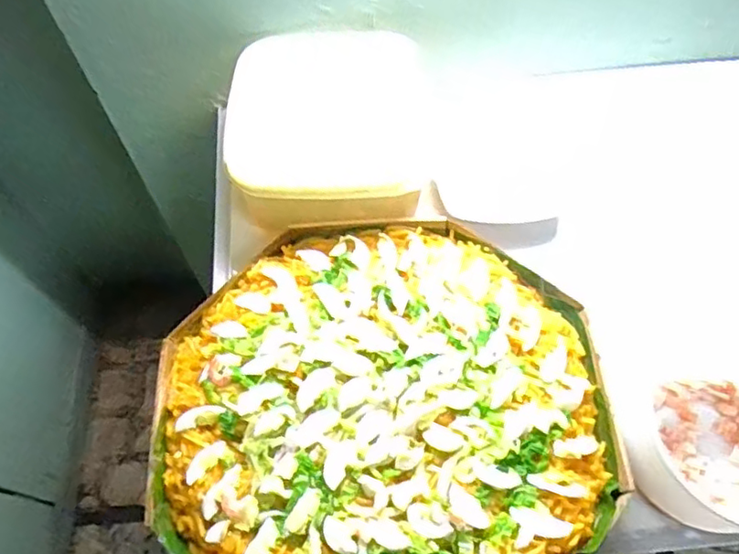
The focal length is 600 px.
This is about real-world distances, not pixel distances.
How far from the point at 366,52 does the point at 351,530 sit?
0.504m

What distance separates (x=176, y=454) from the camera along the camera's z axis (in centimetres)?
53.1

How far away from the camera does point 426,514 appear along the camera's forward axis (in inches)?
19.78

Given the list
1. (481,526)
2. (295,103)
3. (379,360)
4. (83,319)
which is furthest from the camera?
(83,319)

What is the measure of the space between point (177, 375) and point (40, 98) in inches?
27.38

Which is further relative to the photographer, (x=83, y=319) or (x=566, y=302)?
(x=83, y=319)

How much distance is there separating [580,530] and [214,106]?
61.9 centimetres

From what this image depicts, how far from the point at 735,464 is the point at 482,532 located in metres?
0.251

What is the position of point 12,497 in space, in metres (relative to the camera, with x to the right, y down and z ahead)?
(-0.615, 0.380, 1.024)

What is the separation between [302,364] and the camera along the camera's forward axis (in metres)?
0.550

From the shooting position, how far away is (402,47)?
702mm

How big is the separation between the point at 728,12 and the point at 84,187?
3.640ft

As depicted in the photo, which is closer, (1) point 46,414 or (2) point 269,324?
(2) point 269,324

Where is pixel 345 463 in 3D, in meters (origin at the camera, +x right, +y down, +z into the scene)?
(-0.021, 0.160, 0.518)

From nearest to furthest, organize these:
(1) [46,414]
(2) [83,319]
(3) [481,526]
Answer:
(3) [481,526] < (1) [46,414] < (2) [83,319]

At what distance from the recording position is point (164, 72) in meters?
0.719

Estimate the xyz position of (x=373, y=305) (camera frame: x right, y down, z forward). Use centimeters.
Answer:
(0.4, 2.8, 58.9)

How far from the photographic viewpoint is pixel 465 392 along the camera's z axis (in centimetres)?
55.0

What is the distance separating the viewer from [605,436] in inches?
21.79

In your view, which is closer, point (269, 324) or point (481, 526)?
point (481, 526)

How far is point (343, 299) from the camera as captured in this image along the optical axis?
589mm

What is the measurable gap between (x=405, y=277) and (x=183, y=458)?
268 millimetres

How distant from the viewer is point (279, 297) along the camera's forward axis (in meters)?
0.597
